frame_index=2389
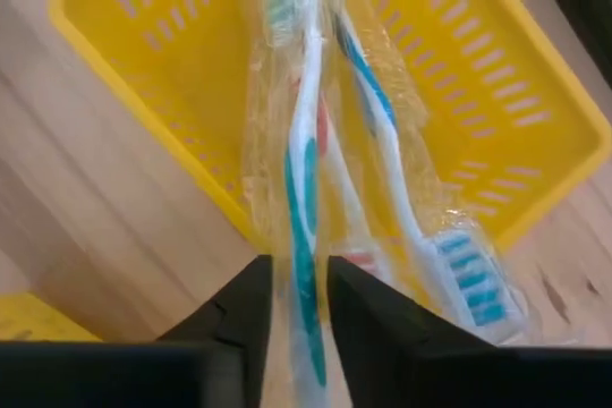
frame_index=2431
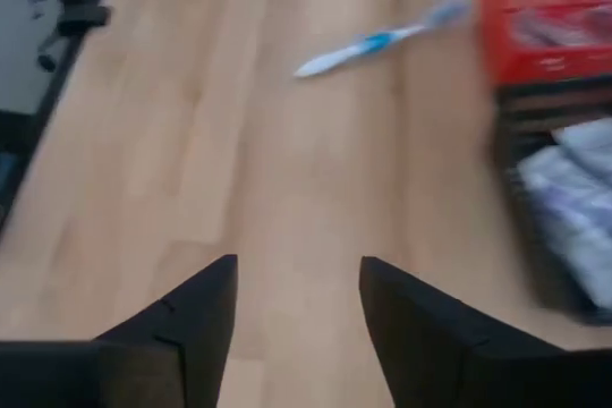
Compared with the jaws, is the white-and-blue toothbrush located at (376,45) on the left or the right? right
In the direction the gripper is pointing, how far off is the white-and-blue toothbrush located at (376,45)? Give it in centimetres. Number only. 26.0
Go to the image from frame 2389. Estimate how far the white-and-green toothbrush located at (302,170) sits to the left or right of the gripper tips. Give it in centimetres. 0.2 left
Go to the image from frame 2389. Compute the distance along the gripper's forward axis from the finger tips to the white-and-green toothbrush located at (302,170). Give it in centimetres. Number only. 0.8
